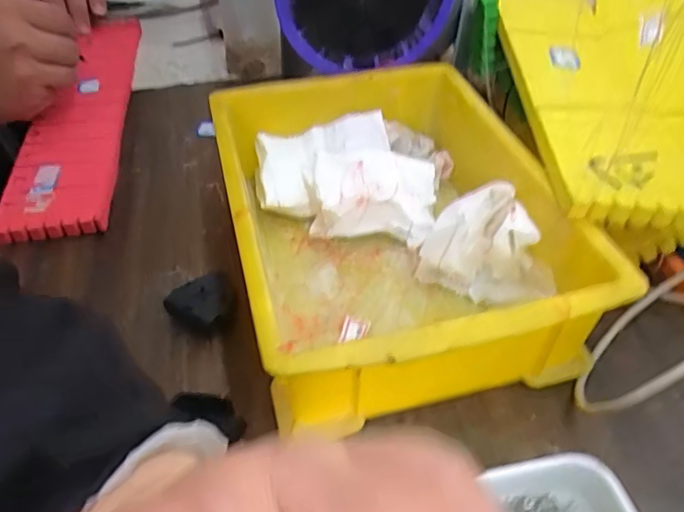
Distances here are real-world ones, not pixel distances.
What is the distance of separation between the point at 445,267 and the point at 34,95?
1.169 feet

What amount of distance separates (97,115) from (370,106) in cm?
25.2

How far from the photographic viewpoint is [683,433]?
28.6cm

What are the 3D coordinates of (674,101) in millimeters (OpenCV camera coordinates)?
(225, -105, 383)

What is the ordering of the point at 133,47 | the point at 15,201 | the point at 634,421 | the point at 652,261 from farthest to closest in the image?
1. the point at 133,47
2. the point at 15,201
3. the point at 652,261
4. the point at 634,421

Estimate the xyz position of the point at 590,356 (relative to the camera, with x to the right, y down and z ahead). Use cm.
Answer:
(13.8, 5.6, 31.3)

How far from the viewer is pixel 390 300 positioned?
0.34 metres

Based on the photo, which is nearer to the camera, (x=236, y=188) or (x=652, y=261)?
(x=236, y=188)

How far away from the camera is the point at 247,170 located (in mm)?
431

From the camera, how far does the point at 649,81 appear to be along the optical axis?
0.40 m

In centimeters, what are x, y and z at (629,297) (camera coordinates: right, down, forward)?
(13.1, 1.9, 25.6)

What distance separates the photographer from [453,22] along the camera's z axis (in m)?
0.43

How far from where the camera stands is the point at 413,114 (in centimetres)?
43.0

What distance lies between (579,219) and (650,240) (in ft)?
0.30

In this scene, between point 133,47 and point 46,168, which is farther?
point 133,47

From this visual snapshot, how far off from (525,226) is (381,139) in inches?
5.41

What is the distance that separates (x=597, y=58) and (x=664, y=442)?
0.896 ft

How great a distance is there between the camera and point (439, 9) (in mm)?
420

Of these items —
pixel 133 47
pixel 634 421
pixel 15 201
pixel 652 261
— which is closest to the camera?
pixel 634 421

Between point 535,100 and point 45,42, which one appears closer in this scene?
point 535,100

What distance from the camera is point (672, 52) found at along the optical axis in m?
0.41

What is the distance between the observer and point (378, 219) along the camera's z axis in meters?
0.36

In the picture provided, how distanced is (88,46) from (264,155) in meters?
0.31
